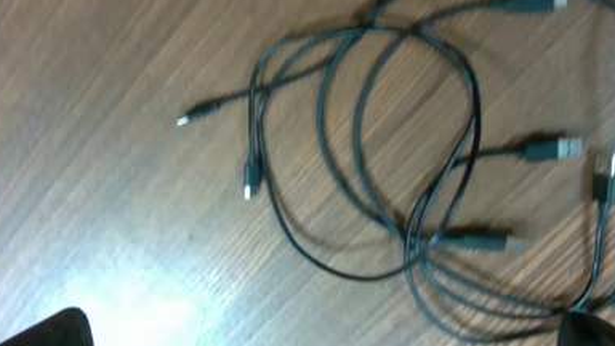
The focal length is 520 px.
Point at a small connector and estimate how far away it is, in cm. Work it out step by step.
Location: (609, 162)
Edge pixels: (606, 152), (606, 205)
Size in the image = 205 - 152 = 53 px
True size ≈ 3.0 cm
Depth = focal length · true size / size in the image = 520 · 3.0 / 53 = 29.4 cm
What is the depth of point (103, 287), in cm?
36.4
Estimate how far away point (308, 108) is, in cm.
32.1
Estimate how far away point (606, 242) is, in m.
0.30
